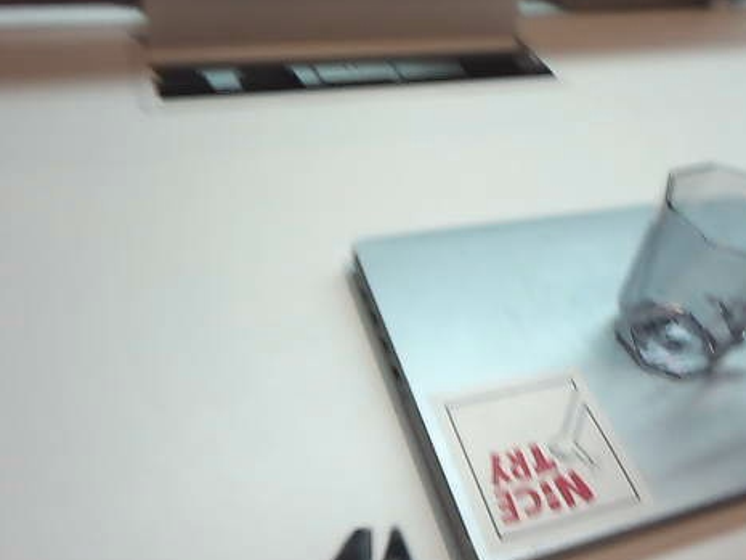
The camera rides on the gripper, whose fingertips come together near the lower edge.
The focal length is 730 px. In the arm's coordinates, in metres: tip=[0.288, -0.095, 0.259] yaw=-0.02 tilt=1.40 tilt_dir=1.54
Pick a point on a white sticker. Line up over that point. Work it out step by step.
White sticker: at (538, 459)
Where the gripper would land: below the picture
Error right in the picture ≈ 0.079 m
Error up in the picture ≈ 0.175 m
Picture right, in the arm's axes = (cos(yaw), sin(yaw)) = (cos(-0.02), sin(-0.02)) = (1.000, -0.020)
Picture up, in the arm's axes = (-sin(yaw), cos(yaw)) = (0.020, 1.000)
Move = error right × picture right + error up × picture up = 0.079 × (1.000, -0.020) + 0.175 × (0.020, 1.000) = (0.083, 0.173) m
New position = tip + move = (0.288, -0.095) + (0.083, 0.173) = (0.371, 0.078) m
Length of the move = √(0.083² + 0.173²) = 0.192 m
Lined up already (within 0.02 m)? 0.192 ≥ 0.02, so no
